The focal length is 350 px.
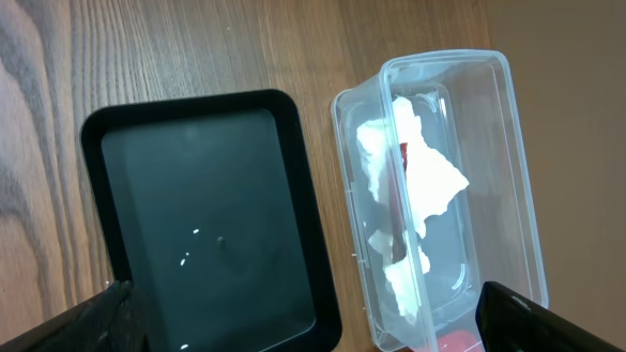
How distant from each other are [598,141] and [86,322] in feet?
1.848

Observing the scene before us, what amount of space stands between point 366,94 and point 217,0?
0.599 ft

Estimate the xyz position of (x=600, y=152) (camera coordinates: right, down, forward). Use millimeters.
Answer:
(372, -30, 445)

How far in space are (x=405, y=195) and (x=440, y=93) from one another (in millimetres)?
219

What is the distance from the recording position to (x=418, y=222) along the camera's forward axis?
432mm

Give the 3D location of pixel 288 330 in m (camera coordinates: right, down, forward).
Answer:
(-0.026, 0.166, 0.371)

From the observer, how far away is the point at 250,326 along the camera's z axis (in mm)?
354

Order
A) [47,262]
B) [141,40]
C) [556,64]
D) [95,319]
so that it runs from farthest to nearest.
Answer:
[556,64] > [141,40] > [47,262] > [95,319]

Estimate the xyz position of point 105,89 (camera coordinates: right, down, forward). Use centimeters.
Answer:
(-18.7, -7.8, 30.9)

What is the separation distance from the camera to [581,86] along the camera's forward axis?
449 mm

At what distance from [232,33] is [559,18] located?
42.6 cm

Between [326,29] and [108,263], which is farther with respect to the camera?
[326,29]

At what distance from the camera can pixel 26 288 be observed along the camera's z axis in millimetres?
277

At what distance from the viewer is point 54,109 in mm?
292

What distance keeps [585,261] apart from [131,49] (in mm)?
623

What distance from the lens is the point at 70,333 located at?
2.65 inches

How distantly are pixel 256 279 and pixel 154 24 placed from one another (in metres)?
0.272

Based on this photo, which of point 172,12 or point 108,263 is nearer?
point 108,263

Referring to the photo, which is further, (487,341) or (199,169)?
(199,169)

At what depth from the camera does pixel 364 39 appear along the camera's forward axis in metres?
0.438

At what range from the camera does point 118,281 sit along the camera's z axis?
0.297 m

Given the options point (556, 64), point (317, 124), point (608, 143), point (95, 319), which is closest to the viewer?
point (95, 319)

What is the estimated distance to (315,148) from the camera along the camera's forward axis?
1.308 ft
